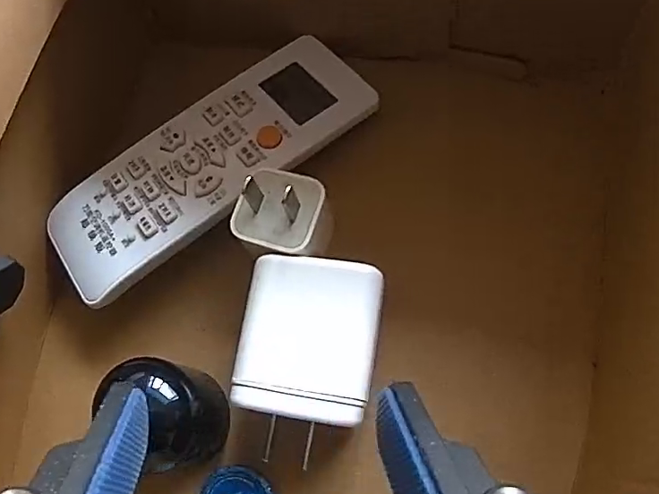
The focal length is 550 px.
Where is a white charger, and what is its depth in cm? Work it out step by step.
Pixel: (312, 312)
Opposite edges: (237, 348), (372, 371)
Apparent size = sqrt((372 - 237)^2 + (371 - 348)^2) = 137 px
Real size ≈ 4.2 cm
Depth = focal length * real size / apparent size = 550 * 4.2 / 137 = 16.9 cm
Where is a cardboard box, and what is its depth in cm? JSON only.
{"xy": [560, 187], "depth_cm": 18.3}
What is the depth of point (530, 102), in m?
0.19
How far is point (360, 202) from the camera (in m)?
0.20
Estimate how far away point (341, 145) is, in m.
0.21
